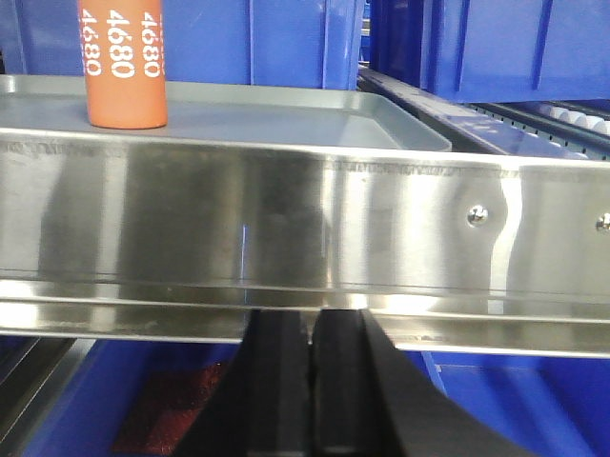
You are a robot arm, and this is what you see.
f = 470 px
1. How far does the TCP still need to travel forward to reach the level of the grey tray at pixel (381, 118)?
293 millimeters
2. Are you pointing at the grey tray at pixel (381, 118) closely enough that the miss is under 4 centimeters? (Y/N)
N
